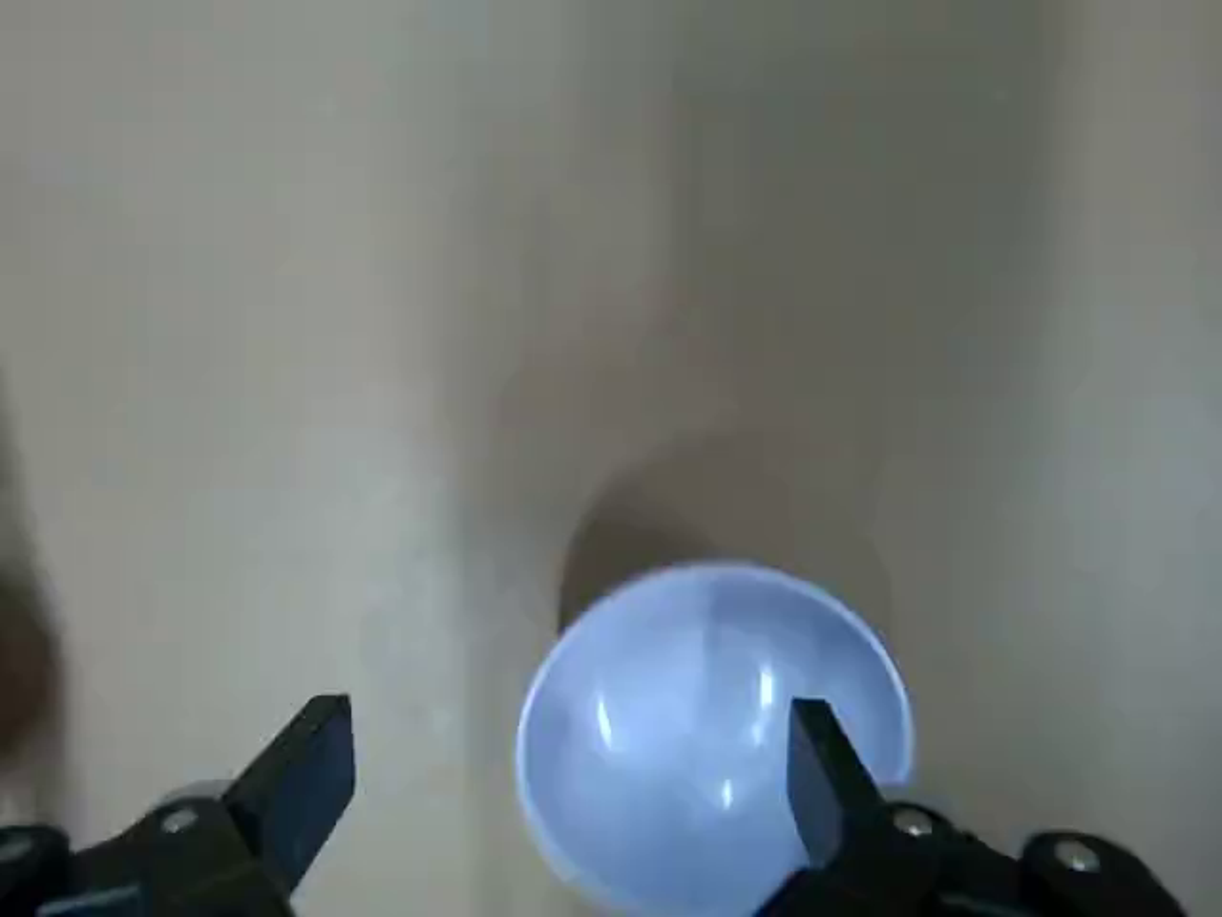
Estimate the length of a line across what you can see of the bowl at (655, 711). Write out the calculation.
Actual span ≈ 13.3 cm
Edges: (550, 864), (846, 608)
Span in the image = sqrt((846 - 550)^2 + (864 - 608)^2) = 391 px
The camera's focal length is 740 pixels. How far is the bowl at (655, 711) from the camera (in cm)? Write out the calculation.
Depth = focal length * actual span / span in the image = 740 * 13.3 / 391 = 25.2 cm
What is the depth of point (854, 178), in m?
0.259
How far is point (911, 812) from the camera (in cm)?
9.5
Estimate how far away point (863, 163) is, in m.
0.258
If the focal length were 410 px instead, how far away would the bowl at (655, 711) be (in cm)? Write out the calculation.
Depth = focal length * actual span / span in the image = 410 * 13.3 / 391 = 13.9 cm
